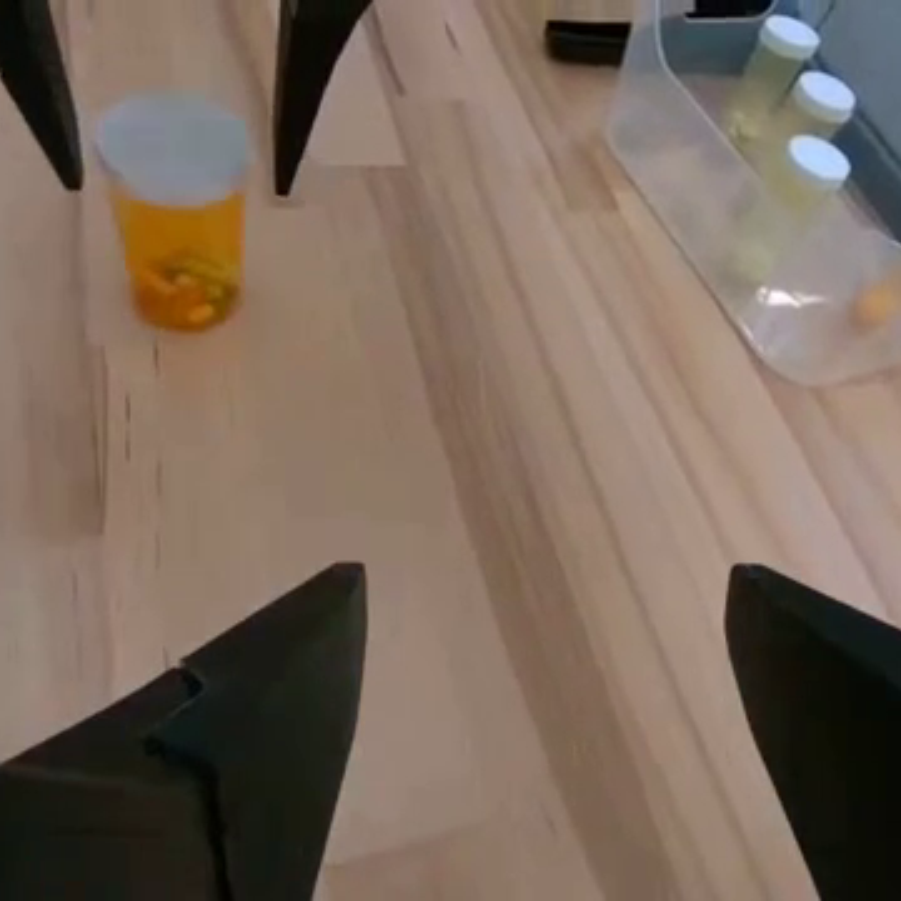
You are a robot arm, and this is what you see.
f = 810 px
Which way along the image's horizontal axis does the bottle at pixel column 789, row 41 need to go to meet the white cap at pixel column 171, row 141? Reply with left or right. left
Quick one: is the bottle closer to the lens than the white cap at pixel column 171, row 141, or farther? farther
